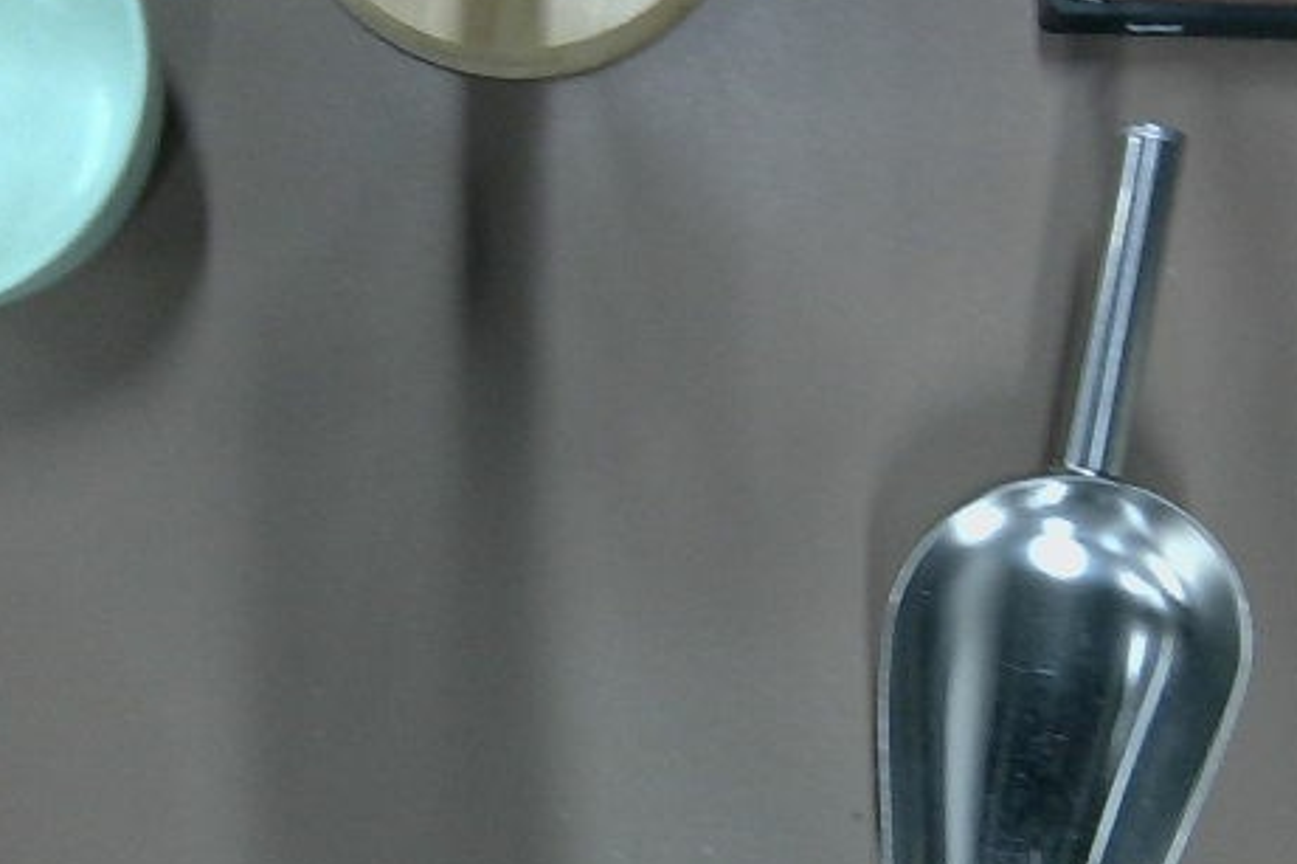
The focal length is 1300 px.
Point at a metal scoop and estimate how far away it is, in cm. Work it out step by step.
Position in the image: (1064, 657)
Opposite edges: (962, 508), (1245, 602)
Span in the image = sqrt((1245 - 962)**2 + (602 - 508)**2) = 298 px
Physical span ~ 8.0 cm
Depth = focal length * physical span / span in the image = 1300 * 8.0 / 298 = 34.9 cm
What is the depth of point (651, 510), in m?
0.393
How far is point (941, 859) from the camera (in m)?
0.367
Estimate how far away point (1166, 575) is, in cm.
34.9
